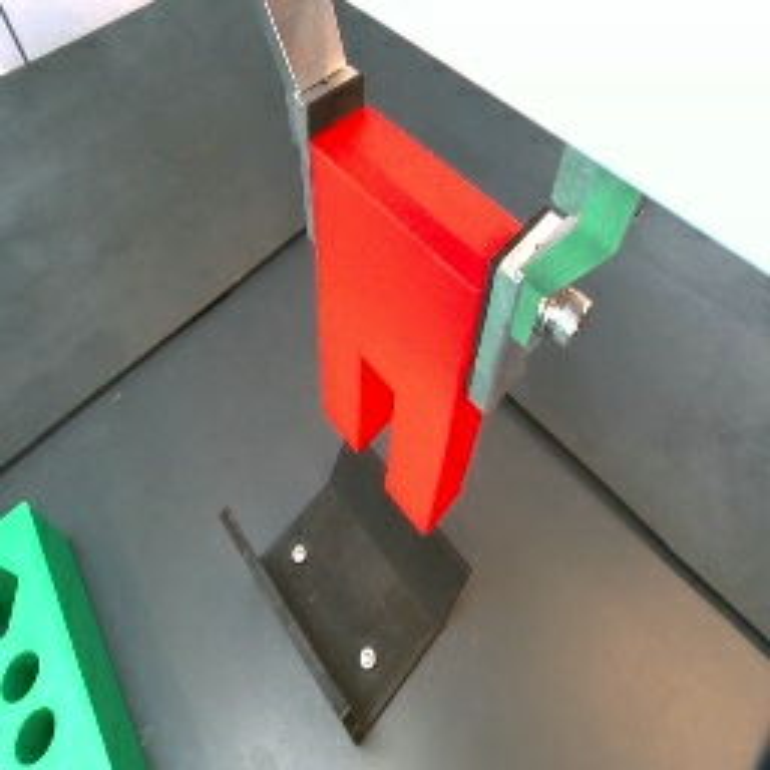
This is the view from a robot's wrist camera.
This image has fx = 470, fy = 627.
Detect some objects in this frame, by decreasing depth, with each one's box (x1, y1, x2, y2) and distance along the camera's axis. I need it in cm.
1. black metal bracket: [223, 448, 469, 743], 33.1 cm
2. green block with holes: [0, 502, 147, 770], 27.1 cm

